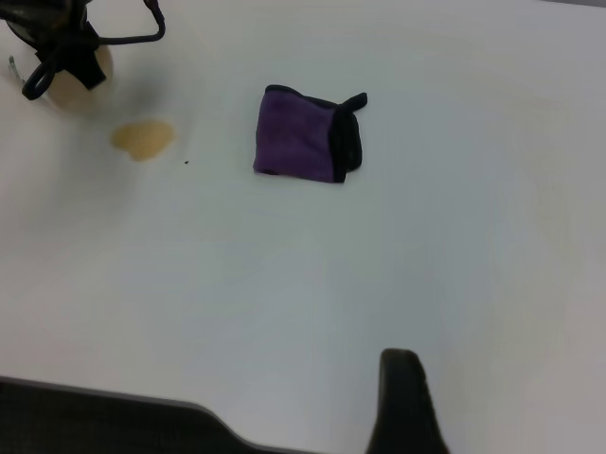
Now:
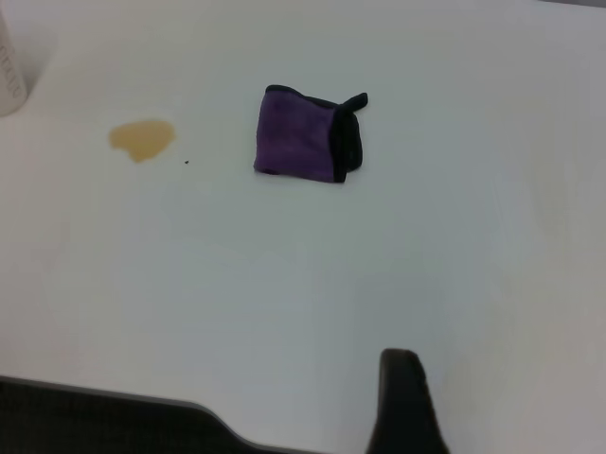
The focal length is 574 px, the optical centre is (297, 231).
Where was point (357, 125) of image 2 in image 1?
[356, 125]
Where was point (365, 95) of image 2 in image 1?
[364, 94]
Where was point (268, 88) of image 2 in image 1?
[267, 88]
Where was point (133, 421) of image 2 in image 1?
[132, 421]
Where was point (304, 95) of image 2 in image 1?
[303, 95]
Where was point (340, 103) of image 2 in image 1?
[339, 103]
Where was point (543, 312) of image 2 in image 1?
[543, 312]
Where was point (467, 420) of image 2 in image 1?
[466, 420]
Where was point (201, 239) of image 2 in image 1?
[200, 240]
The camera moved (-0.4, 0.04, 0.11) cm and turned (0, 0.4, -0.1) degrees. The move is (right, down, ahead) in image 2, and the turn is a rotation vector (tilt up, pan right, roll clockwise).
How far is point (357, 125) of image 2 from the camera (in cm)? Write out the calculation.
Match in image 1: (356, 125)
Lens distortion: small
Without the rotation = (356, 125) rotated by (0, -0.4, 0.1) degrees = (352, 125)
Disparity in x = 352 - 357 = -5 px, too small to triangulate
Estimated depth ≈ 62.4 cm
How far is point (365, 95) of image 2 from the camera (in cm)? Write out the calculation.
Match in image 1: (364, 94)
Lens distortion: small
Without the rotation = (364, 94) rotated by (0, -0.4, 0.1) degrees = (360, 94)
Disparity in x = 360 - 365 = -5 px, too small to triangulate
Estimated depth ≈ 65.5 cm
